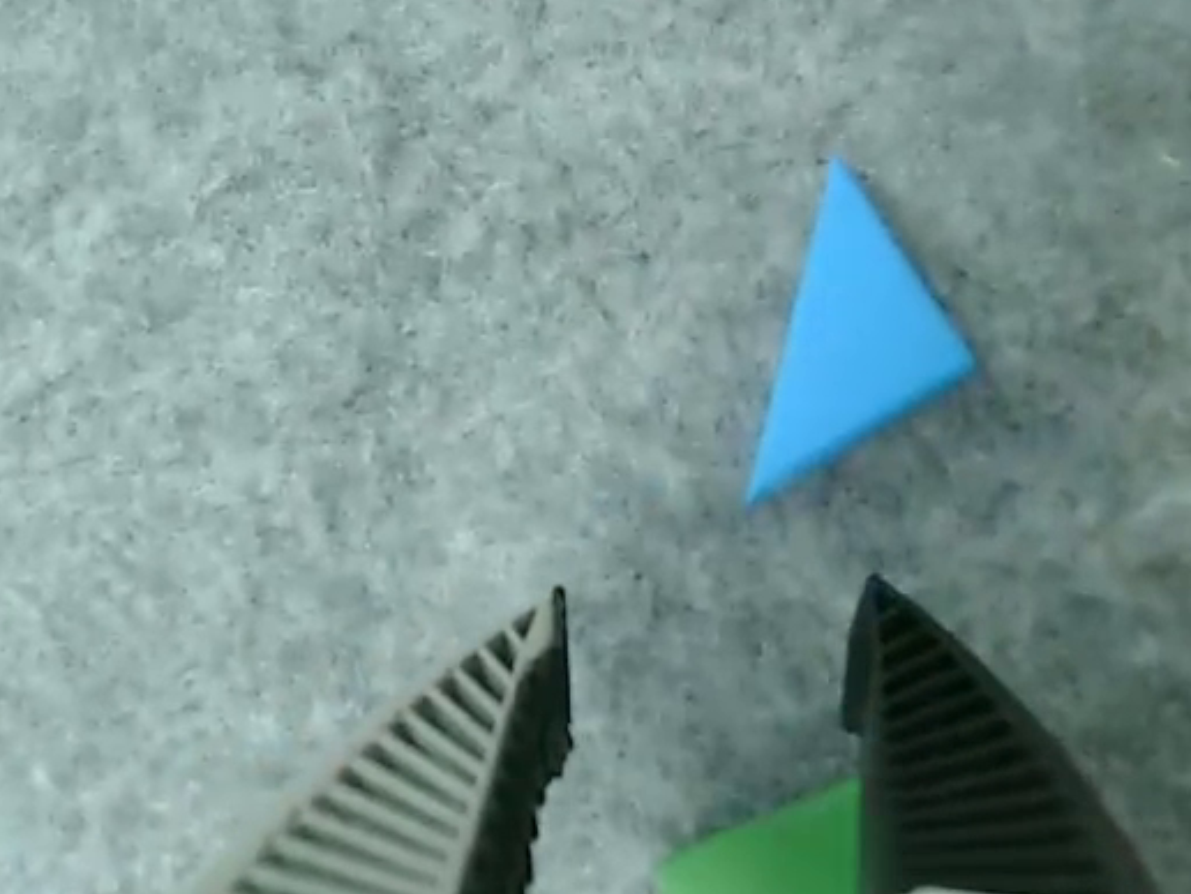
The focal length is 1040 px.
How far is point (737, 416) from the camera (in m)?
0.145
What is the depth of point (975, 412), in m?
0.141
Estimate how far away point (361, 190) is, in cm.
15.9
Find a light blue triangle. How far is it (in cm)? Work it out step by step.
Location: (855, 345)
Endpoints: (788, 329), (967, 374)
Size in pixels = sqrt((967 - 788)^2 + (374 - 329)^2) = 185 px
Real size ≈ 2.4 cm
Distance = focal length * real size / size in pixels = 1040 * 2.4 / 185 = 13.5 cm
